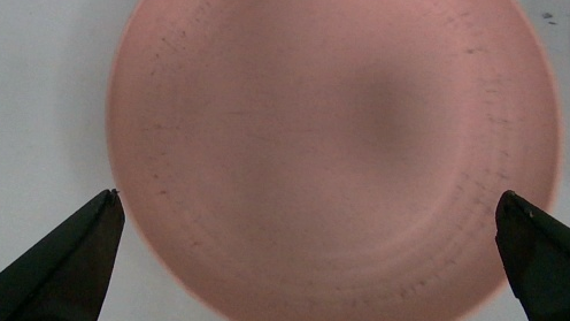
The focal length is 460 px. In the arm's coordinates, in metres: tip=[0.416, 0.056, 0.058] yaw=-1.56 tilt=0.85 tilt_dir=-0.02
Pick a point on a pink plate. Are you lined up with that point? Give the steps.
Pink plate: pixel (331, 99)
Going straight down, the gripper lands at: (261, 228)
Gap right in the image ≈ 0.037 m
Gap up in the image ≈ 0.068 m
Image right, in the arm's axes = (cos(yaw), sin(yaw)) = (cos(-1.56), sin(-1.56)) = (0.011, -1.000)
Image up, in the arm's axes = (-sin(yaw), cos(yaw)) = (1.000, 0.011)
Move = gap right × image right + gap up × image up = 0.037 × (0.011, -1.000) + 0.068 × (1.000, 0.011) = (0.068, -0.036) m
New position = tip + move = (0.416, 0.056) + (0.068, -0.036) = (0.484, 0.020) m
Distance to move = √(0.068² + (-0.036)²) = 0.077 m
Lined up (within 0.02 m)? 0.077 ≥ 0.02, so no
